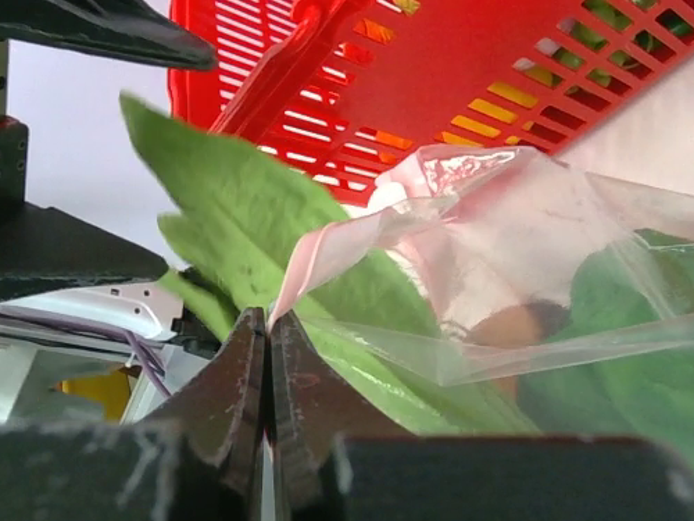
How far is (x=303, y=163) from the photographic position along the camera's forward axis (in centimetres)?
36.6

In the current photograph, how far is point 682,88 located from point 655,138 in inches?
1.28

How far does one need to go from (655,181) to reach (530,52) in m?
0.12

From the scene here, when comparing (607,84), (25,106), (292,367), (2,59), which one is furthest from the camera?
(25,106)

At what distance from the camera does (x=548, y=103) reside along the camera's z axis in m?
0.38

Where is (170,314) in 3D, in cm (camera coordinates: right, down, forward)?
(-17.9, 5.4, 58.7)

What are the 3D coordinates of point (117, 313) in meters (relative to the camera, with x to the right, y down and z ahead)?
(-0.218, 0.050, 0.546)

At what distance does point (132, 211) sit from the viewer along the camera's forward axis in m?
0.87

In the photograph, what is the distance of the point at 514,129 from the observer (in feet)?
1.29

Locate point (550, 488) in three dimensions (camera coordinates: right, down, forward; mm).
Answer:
(10, 12, 33)

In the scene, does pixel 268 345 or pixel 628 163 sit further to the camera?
pixel 628 163

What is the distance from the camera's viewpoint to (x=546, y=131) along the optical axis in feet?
1.36

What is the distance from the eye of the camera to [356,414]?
82mm

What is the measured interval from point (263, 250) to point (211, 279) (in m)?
0.03

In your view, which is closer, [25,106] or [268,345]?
[268,345]

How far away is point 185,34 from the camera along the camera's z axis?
19.9 centimetres

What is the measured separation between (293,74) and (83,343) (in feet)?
1.33

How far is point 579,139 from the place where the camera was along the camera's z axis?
17.05 inches

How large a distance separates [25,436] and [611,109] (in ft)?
1.40

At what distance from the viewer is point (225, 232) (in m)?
0.25

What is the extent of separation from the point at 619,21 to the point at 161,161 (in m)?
0.26

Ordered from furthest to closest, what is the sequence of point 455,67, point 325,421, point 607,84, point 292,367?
point 607,84 > point 455,67 > point 292,367 > point 325,421

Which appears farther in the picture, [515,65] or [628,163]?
[628,163]
